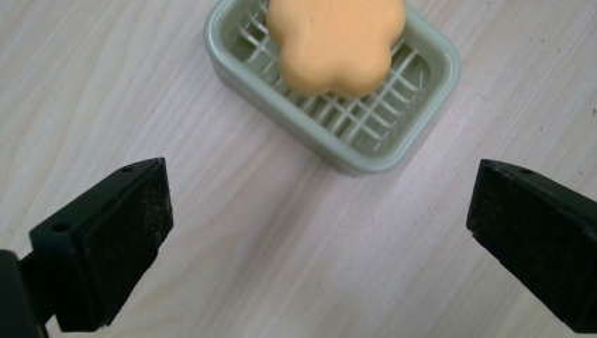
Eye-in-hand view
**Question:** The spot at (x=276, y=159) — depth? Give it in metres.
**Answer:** 0.183 metres

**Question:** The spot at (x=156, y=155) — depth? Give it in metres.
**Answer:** 0.180 metres

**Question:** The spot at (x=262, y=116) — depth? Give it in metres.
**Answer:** 0.183 metres

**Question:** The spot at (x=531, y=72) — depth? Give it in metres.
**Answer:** 0.194 metres

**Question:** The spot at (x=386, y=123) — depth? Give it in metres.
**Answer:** 0.170 metres

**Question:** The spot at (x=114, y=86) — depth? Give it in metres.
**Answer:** 0.179 metres

